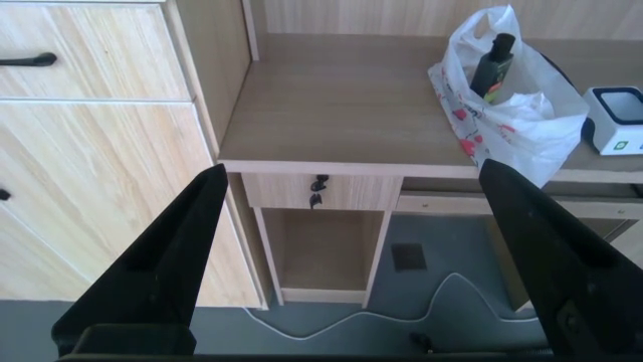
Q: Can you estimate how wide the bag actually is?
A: 29.7 cm
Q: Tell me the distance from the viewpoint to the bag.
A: 46.6 cm
